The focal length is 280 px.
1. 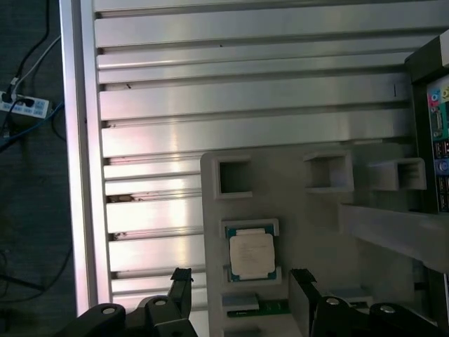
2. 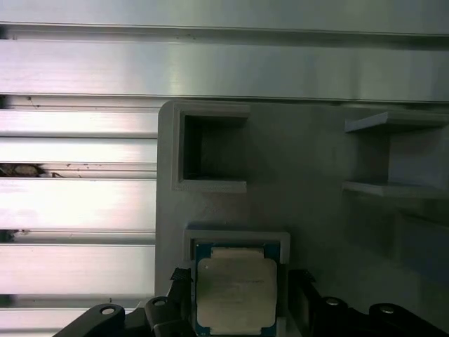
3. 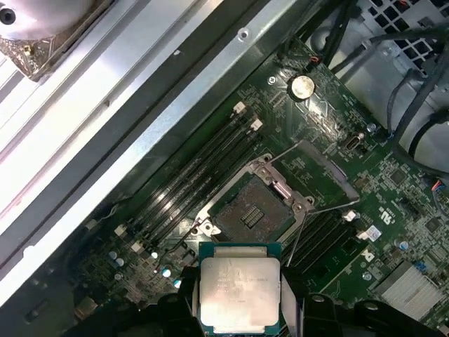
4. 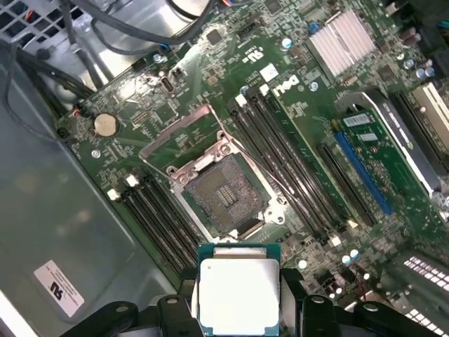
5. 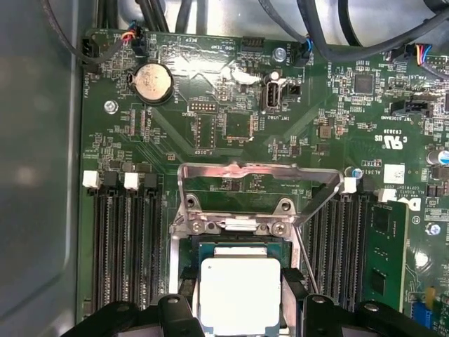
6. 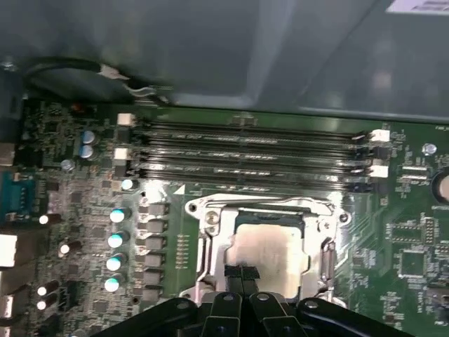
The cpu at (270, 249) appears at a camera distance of 0.166 m.
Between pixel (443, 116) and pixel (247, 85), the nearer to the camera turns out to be pixel (247, 85).
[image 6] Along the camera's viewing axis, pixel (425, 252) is 0.173 m out.
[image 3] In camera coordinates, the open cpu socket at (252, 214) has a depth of 0.258 m.
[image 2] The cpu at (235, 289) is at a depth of 0.148 m.
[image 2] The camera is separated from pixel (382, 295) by 0.167 m.
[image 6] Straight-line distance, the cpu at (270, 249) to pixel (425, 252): 0.100 m.
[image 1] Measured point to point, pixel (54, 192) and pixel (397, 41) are 1.201 m apart.
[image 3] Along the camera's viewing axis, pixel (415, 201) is 0.261 m out.
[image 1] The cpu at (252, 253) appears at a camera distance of 0.271 m.
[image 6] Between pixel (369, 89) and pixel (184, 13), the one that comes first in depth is pixel (184, 13).
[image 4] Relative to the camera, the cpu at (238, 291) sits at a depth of 0.141 m.
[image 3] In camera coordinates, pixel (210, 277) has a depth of 0.143 m.
